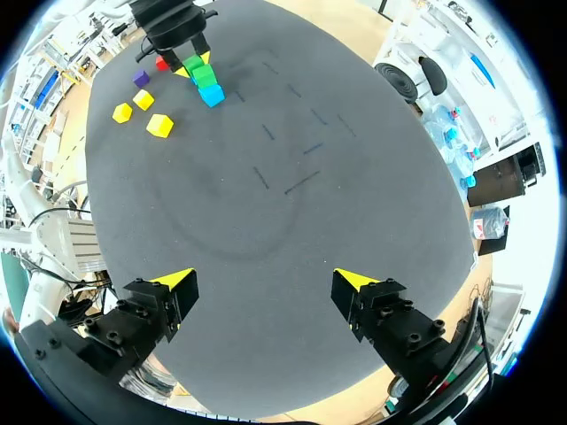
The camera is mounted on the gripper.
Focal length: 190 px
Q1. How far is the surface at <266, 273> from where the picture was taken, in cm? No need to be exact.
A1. 23

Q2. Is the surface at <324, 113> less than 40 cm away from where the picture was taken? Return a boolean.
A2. True

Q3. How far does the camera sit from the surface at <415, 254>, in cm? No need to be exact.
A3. 23

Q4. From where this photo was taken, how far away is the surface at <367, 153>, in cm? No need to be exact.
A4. 25

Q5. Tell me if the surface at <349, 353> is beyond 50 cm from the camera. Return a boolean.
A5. False

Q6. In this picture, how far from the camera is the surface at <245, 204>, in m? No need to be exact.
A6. 0.25

